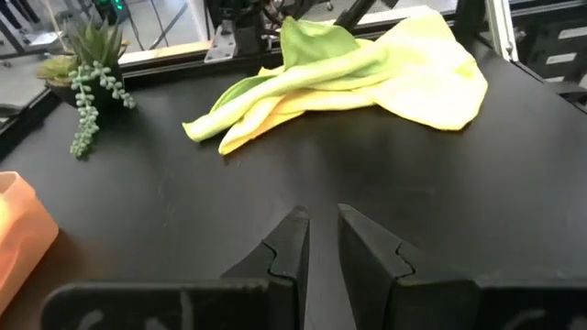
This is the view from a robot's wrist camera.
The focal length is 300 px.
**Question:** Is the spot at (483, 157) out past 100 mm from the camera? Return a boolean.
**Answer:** true

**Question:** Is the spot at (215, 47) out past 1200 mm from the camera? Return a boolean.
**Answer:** false

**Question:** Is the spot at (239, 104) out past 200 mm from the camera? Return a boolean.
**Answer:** true

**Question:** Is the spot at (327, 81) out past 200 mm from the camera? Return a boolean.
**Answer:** true

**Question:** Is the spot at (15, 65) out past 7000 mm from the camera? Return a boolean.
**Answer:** false

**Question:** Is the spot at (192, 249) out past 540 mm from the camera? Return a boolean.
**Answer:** false

